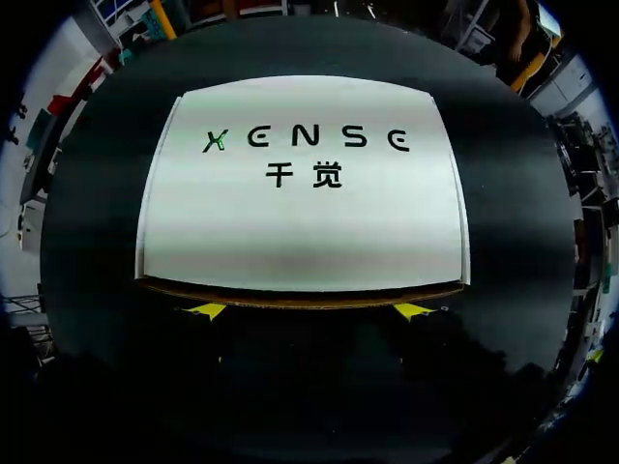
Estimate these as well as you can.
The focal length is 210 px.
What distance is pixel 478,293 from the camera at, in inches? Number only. 5.0
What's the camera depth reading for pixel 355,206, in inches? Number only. 3.4
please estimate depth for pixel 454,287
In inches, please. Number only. 3.3
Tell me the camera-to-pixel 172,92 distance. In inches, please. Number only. 6.4
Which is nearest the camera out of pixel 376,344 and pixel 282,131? pixel 282,131
